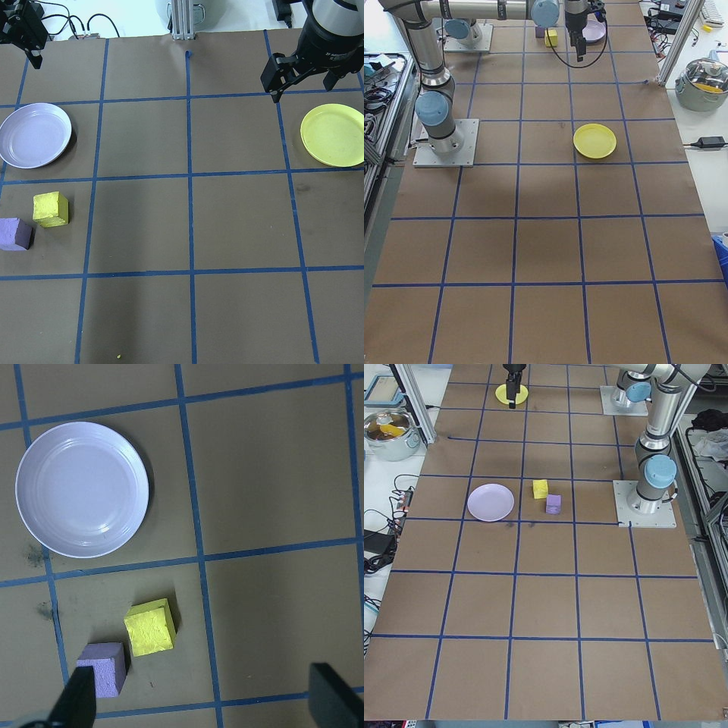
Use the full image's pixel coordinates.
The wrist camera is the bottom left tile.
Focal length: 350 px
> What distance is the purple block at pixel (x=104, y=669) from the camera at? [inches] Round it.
about 20 inches
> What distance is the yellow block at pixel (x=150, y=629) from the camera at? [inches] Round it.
about 20 inches
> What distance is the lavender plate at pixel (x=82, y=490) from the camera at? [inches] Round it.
about 21 inches
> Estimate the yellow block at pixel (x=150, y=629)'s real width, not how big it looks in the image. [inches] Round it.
about 3 inches
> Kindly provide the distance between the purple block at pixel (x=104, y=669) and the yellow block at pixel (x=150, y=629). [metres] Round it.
about 0.09 metres
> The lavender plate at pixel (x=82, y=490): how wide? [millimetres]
about 202 millimetres
